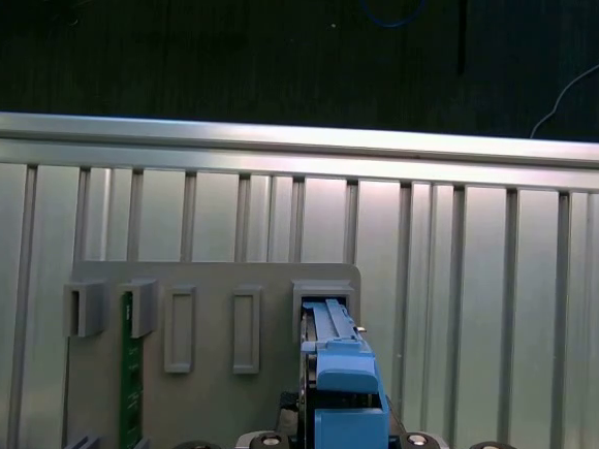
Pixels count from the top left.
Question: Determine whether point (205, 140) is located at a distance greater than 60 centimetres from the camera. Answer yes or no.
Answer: No.

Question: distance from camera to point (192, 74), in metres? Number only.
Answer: 1.107

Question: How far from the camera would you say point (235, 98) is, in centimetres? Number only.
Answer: 109.9

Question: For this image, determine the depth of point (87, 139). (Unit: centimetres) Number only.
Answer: 30.4

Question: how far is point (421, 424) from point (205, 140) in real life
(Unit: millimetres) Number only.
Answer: 261

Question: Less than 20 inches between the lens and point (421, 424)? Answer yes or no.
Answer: Yes.

